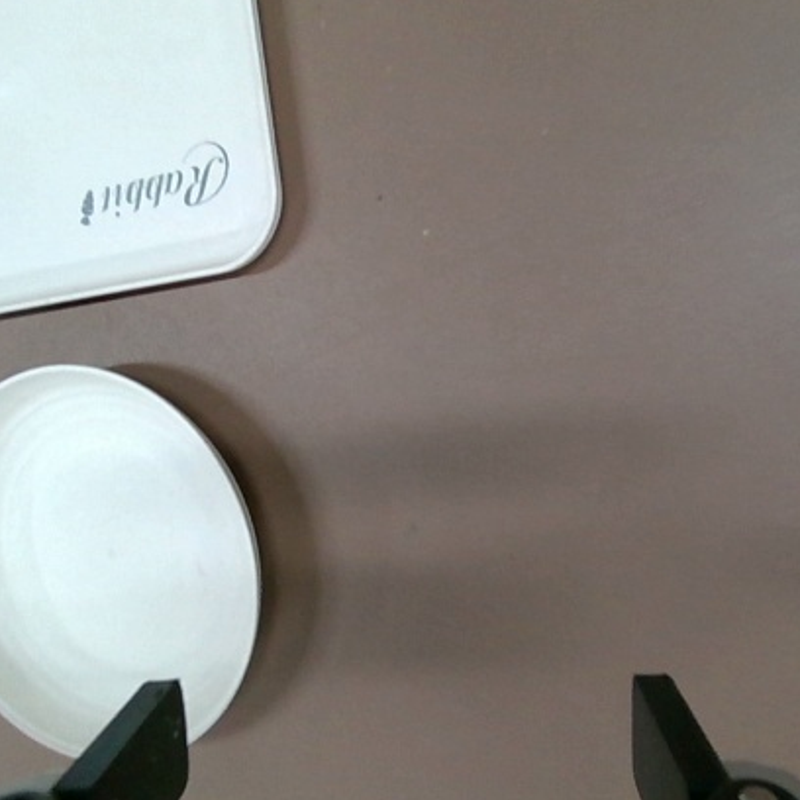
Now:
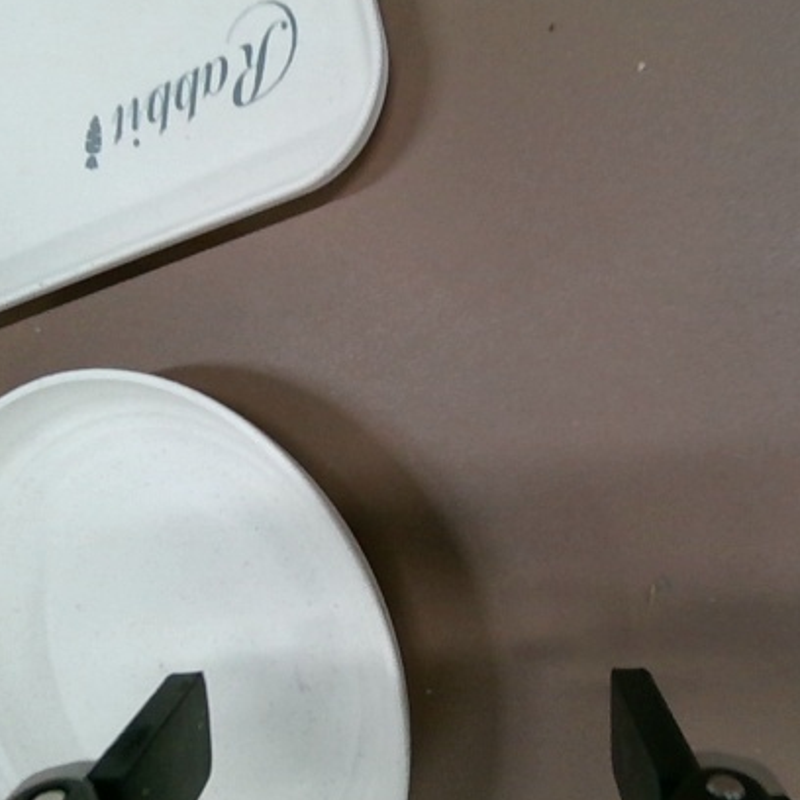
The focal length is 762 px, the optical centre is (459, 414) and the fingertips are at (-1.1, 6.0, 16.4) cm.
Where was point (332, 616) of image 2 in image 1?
[222, 532]
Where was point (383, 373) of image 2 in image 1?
[266, 386]
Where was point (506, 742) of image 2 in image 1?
[322, 613]
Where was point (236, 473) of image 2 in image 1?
[168, 438]
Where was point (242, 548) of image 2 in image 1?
[169, 483]
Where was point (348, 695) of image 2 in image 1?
[228, 580]
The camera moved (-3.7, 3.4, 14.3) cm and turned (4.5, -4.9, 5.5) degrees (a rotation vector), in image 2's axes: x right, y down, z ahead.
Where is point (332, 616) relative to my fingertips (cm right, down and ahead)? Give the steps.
Same point in image 1: (222, 532)
Lens distortion: small
Without the rotation = (222, 532) rotated by (-4.5, 4.9, -5.5) degrees = (304, 610)
Shift in x = 304 - 332 = -28 px
Pixels from centre = 304 - 459 = -155 px
Depth = (focal length * move right - pixels from centre * move ahead) / shift = (762 * (-3.7) - (-155) * 14.3) / (-28) = (-2819.4 - (-2216.5)) / (-28) = -602.9 / (-28) = 21.5 cm
Right of the camera = (x - centre x) * depth / focal length = (332 - 459) * 21.5 / 762 = -3.6 cm
Down from the camera = (y - centre y) * depth / focal length = (616 - 414) * 21.5 / 762 = 5.7 cm
Offset = (right, down, depth) - fingertips = (-3.6, 5.7, 21.5) - (-1.1, 6.0, 16.4) = (-2.5, -0.3, 5.1) cm
If I closed now, would that point be between the fingertips? no
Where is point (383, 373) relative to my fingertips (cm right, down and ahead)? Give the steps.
Same point in image 1: (266, 386)
Lens distortion: small
Without the rotation = (266, 386) rotated by (-4.5, 4.9, -5.5) degrees = (335, 461)
Shift in y = 461 - 373 = 88 px
Pixels from centre = 461 - 414 = 47 px
Depth = (focal length * move down - pixels from centre * move ahead) / shift = (762 * 3.4 - 47 * 14.3) / 88 = (2590.8 - 672.1) / 88 = 1918.7 / 88 = 21.8 cm
Right of the camera = (x - centre x) * depth / focal length = (383 - 459) * 21.8 / 762 = -2.2 cm
Down from the camera = (y - centre y) * depth / focal length = (373 - 414) * 21.8 / 762 = -1.2 cm
Offset = (right, down, depth) - fingertips = (-2.2, -1.2, 21.8) - (-1.1, 6.0, 16.4) = (-1.1, -7.2, 5.4) cm
If I closed now, would that point be between the fingertips? no
